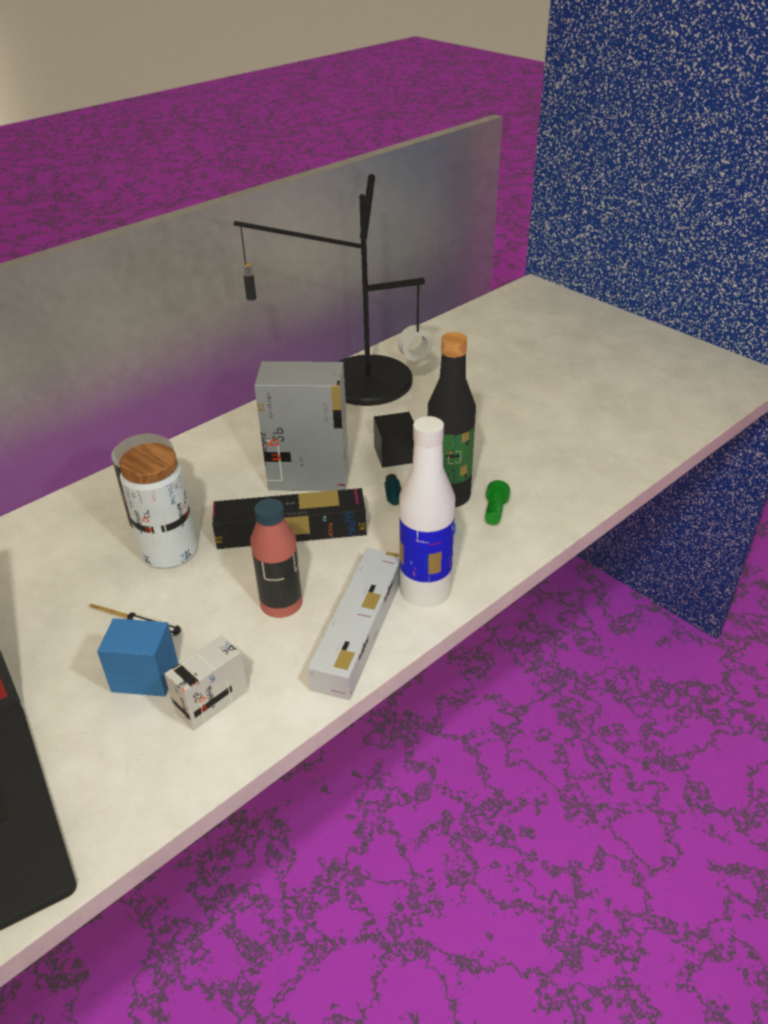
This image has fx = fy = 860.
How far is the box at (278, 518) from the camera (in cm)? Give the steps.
True size ≈ 18.7 cm
Endpoints: (212, 525), (365, 511)
Apparent size = √((365 − 212)² + (525 − 511)²) = 154 px
Distance from the camera = focal length × true size ÷ apparent size = 860 × 18.7 ÷ 154 = 104.4 cm
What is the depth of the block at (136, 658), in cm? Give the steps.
True size ≈ 7.7 cm
Endpoints: (134, 693), (140, 620)
Apparent size = √((140 − 134)² + (693 − 620)²) = 73 px
Distance from the camera = focal length × true size ÷ apparent size = 860 × 7.7 ÷ 73 = 90.7 cm
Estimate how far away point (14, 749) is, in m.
0.829
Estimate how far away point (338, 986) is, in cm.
124.0
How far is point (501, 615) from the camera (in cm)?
180.0
